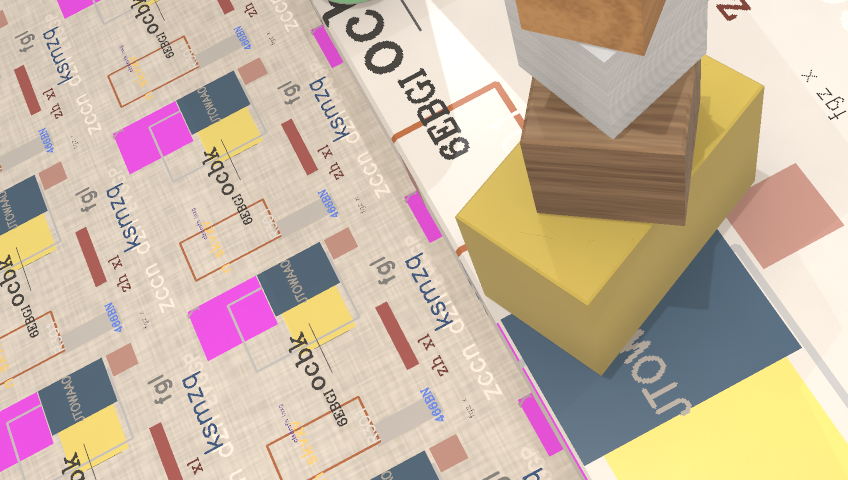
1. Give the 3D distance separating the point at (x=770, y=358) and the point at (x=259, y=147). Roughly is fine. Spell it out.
nine hundred twenty millimetres
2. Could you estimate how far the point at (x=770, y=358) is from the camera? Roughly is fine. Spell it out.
four hundred fifty-five millimetres
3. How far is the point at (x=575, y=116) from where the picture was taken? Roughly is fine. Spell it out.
three hundred seventy-four millimetres
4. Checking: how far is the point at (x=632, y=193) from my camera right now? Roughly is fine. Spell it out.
three hundred ninety-one millimetres
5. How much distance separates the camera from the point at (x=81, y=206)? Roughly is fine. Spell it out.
one thousand three hundred nineteen millimetres
